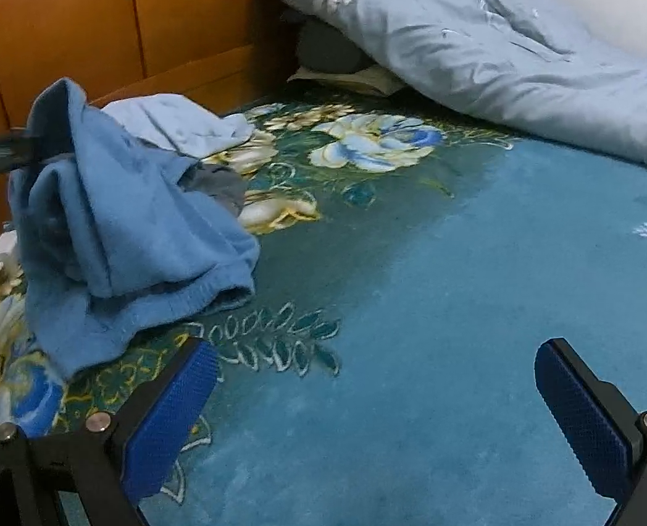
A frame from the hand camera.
The surface at (597, 453) — depth?
6.2 cm
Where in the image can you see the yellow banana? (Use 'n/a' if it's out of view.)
n/a
Do you have the bed in sight?
yes
From where the camera is, is the surface at (167, 383) the more distant one compared to the surface at (411, 352)?
no
closest to cam between the light blue quilt at (530, 67) and the surface at (457, 269)? (Use 'n/a' if it's out of view.)
the surface at (457, 269)
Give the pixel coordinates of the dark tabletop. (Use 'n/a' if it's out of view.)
n/a
